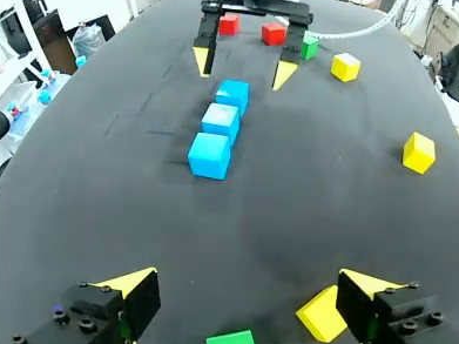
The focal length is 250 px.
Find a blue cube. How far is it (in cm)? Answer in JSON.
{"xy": [208, 153], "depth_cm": 21.4}
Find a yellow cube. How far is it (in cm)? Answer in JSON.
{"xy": [419, 156], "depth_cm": 22.3}
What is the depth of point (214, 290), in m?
0.181
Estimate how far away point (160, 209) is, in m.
0.218
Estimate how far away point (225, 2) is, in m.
0.241
